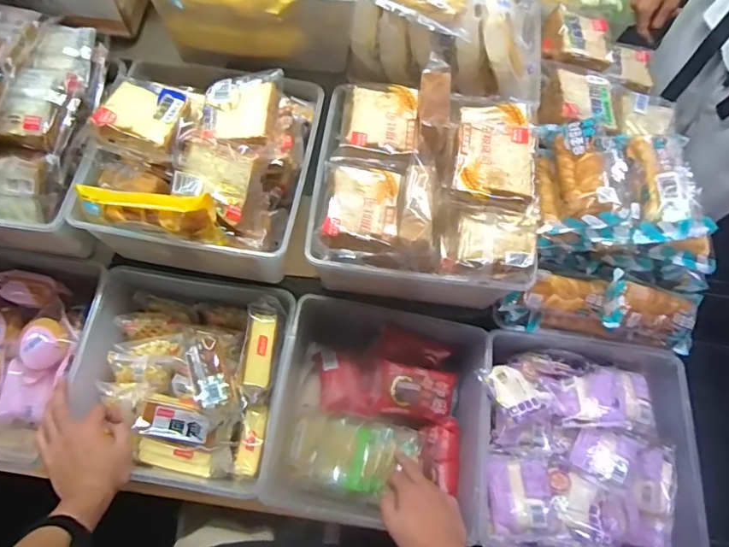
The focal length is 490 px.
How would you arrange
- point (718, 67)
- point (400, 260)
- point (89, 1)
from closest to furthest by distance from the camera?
point (400, 260), point (89, 1), point (718, 67)

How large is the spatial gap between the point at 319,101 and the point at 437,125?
0.658 feet

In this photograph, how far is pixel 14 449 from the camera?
786 millimetres

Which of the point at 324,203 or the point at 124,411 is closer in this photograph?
the point at 324,203

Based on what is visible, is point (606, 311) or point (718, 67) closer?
point (606, 311)

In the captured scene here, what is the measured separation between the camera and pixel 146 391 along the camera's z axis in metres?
0.746

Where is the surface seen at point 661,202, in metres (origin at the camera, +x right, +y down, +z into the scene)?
(0.391, -0.093, 0.666)

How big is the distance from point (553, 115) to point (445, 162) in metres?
0.240

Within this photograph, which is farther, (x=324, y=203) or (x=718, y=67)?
(x=718, y=67)

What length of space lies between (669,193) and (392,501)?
54.6cm

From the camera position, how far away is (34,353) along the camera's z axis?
732 mm

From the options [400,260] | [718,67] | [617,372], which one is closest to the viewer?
[400,260]

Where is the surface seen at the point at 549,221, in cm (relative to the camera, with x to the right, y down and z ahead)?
(25.4, -7.2, 69.1)

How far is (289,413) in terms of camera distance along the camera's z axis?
0.803 meters

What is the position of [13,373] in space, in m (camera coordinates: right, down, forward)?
(-0.568, 0.161, 0.771)

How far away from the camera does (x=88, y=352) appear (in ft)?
2.325

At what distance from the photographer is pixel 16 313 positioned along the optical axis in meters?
0.863

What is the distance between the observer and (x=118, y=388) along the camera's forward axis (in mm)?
748

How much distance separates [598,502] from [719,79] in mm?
790

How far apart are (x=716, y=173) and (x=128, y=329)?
1.148m

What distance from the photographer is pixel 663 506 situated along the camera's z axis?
2.337 feet

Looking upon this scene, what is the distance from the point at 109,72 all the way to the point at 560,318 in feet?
2.543

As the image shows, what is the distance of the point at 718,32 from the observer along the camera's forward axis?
3.013ft
